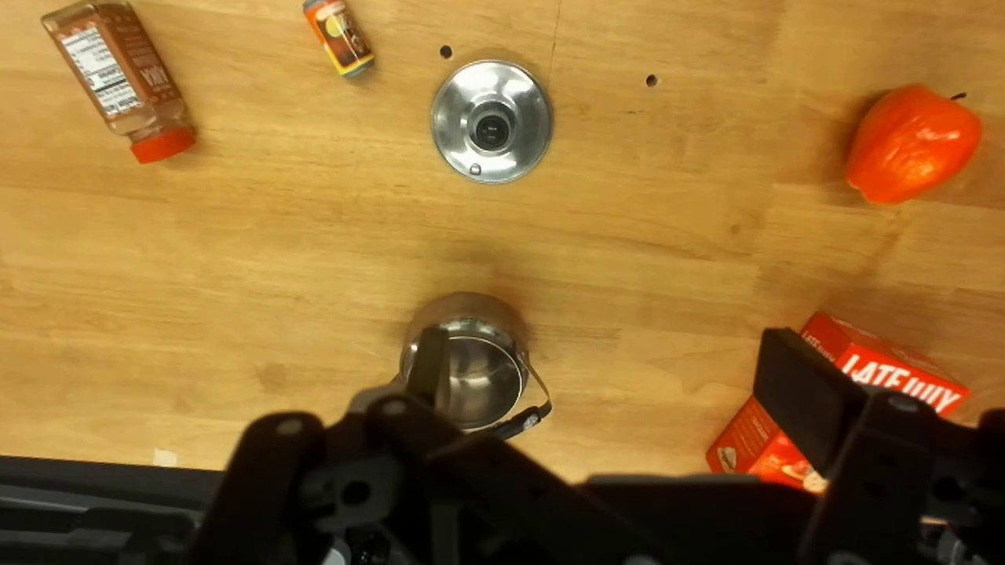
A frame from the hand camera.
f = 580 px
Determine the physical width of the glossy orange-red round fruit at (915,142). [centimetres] I'd put it at 7.3 centimetres.
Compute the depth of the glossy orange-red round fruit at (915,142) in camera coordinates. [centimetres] Approximately 40.9 centimetres.
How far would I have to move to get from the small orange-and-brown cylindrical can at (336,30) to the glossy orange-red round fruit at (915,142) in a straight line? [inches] 16.4 inches or so.
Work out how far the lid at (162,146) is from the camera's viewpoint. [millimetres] I'd say 425 millimetres.
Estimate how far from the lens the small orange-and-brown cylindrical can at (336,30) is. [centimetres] I'd say 40.1 centimetres.
